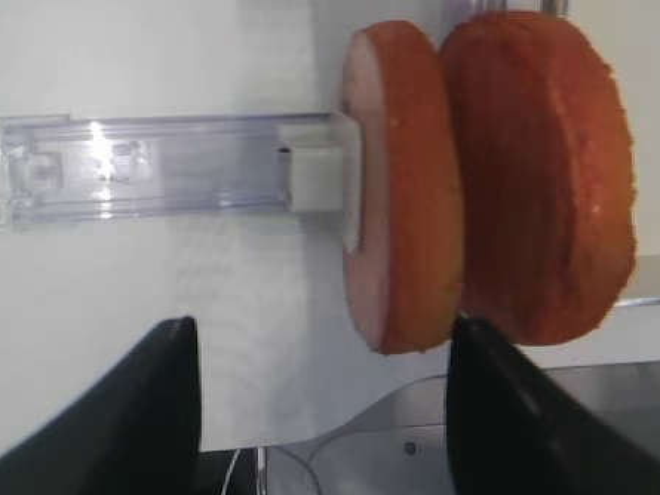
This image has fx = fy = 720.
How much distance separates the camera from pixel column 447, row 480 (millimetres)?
556 mm
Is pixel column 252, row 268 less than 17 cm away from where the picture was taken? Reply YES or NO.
NO
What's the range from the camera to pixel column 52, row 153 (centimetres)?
24.6 cm
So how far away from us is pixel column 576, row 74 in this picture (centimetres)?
17.5 cm
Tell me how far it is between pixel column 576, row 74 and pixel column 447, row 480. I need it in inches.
17.2 in
